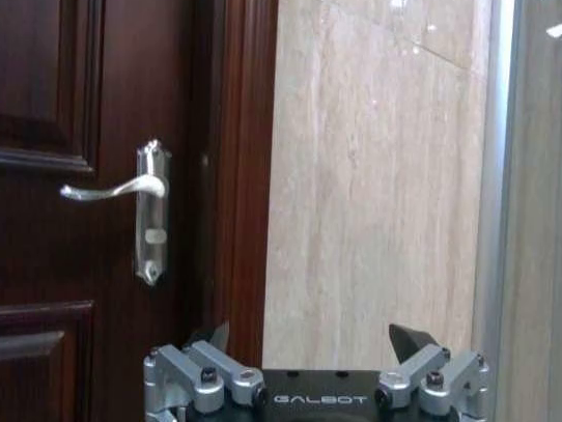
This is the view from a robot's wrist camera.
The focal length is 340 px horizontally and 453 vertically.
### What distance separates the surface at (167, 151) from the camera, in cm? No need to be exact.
Approx. 46 centimeters

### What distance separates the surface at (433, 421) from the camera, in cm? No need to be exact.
Approx. 12 centimeters

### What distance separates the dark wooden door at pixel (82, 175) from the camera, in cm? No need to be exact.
Approx. 42 centimeters

